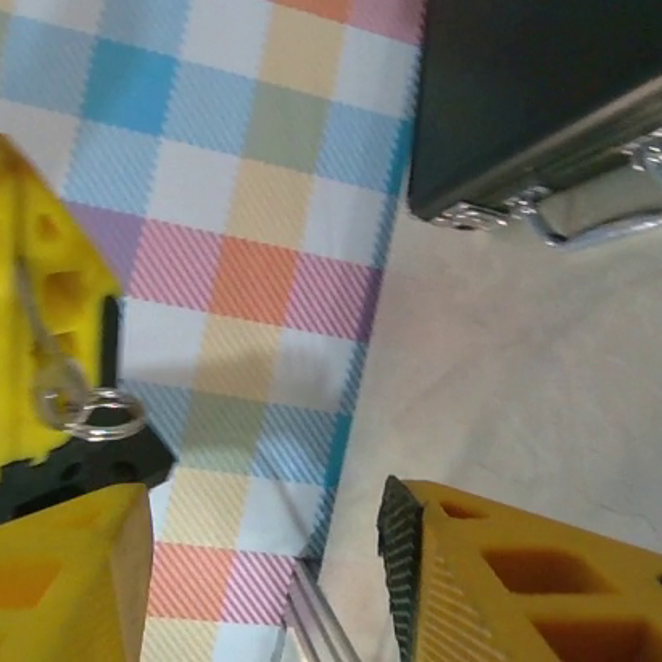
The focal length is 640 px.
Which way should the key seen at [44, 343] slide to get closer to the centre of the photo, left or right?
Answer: right
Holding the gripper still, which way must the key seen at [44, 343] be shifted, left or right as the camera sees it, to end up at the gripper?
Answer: right
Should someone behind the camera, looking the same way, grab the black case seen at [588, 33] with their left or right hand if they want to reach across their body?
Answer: left
